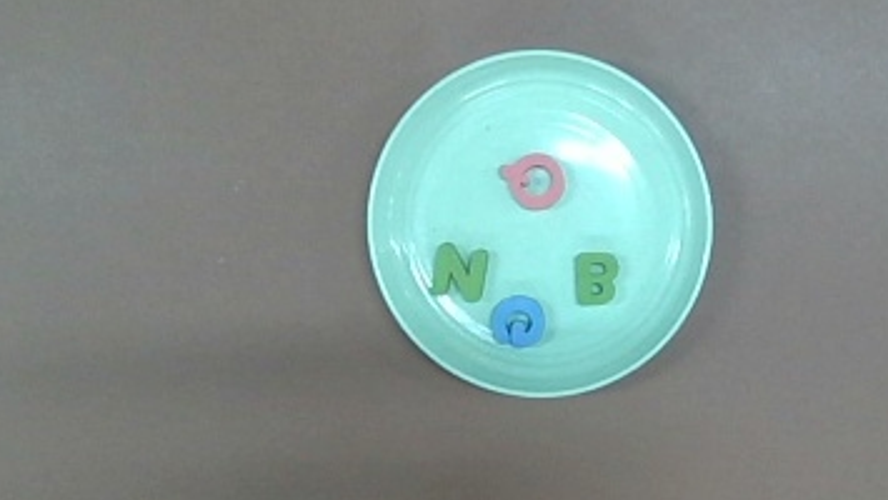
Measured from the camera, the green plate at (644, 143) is 563 mm away.
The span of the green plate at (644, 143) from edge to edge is 199 mm.
